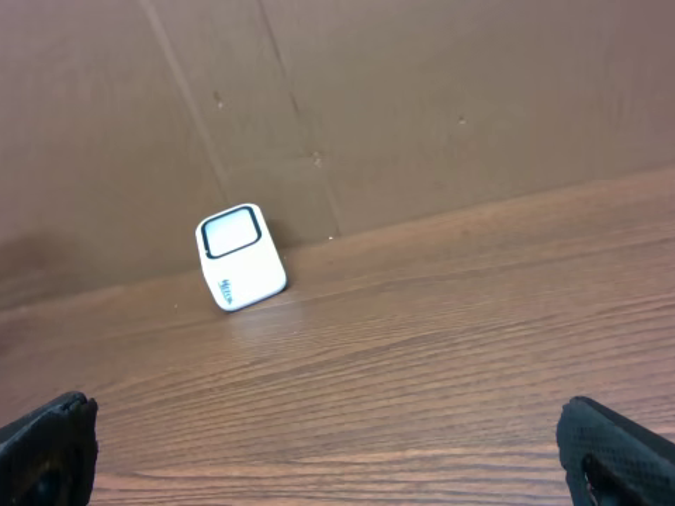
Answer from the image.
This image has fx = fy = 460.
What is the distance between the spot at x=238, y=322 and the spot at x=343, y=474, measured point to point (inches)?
About 10.4 inches.
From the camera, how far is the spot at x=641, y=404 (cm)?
About 27.7 centimeters.
